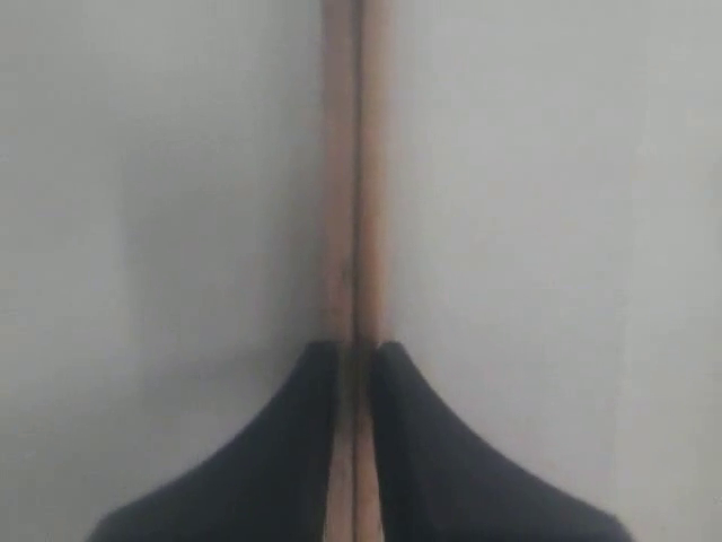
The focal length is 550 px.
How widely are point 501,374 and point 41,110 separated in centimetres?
11.7

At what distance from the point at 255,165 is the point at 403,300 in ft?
0.151

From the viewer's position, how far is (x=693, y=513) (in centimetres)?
16.2

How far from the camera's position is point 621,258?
14.2cm

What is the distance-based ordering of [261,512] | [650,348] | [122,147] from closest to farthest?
1. [261,512]
2. [122,147]
3. [650,348]

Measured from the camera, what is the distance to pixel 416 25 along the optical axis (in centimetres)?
11.8

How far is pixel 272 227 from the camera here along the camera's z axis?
0.120 metres

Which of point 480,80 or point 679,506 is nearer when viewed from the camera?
point 480,80

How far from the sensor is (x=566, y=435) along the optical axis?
0.148m

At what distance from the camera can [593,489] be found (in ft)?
0.502

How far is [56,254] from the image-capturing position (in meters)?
0.110

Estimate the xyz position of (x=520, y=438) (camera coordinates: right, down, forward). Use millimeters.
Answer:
(42, 50, 145)

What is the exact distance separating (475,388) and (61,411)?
9.4cm

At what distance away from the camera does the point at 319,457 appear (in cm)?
7.1

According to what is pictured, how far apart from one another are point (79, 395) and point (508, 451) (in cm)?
10.3

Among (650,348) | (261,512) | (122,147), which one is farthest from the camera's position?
(650,348)

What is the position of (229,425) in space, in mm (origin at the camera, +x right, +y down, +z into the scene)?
(-29, 40, 126)

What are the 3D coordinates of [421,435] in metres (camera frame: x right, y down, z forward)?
(0.009, 0.027, 0.079)

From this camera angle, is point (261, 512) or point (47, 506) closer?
point (261, 512)

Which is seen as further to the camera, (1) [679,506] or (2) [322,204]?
(1) [679,506]

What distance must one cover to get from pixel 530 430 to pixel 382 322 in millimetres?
51

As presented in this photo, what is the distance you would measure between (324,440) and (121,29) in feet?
0.274

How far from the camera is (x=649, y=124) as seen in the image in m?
0.136
